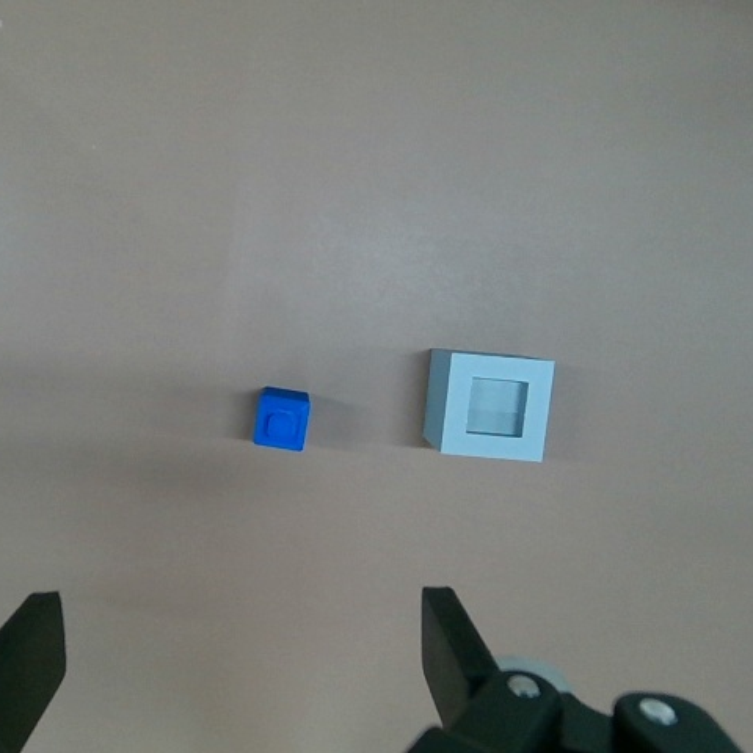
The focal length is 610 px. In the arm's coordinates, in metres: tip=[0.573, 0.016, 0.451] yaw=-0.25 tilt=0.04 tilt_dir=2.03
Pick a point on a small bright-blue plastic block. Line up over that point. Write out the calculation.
Small bright-blue plastic block: at (284, 408)
Where the gripper would land: (292, 386)
Gap right in the picture ≈ -0.005 m
Gap up in the picture ≈ -0.013 m
Picture right, in the arm's axes = (cos(yaw), sin(yaw)) = (cos(-0.25), sin(-0.25)) = (0.969, -0.247)
Picture up, in the arm's axes = (-sin(yaw), cos(yaw)) = (0.247, 0.969)
Move = gap right × picture right + gap up × picture up = -0.005 × (0.969, -0.247) + (-0.013) × (0.247, 0.969) = (-0.008, -0.011) m
New position = tip + move = (0.573, 0.016) + (-0.008, -0.011) = (0.565, 0.005) m
Length of the move = √((-0.008)² + (-0.011)²) = 0.014 m
Lined up already (within 0.02 m)? 0.014 < 0.02, so yes
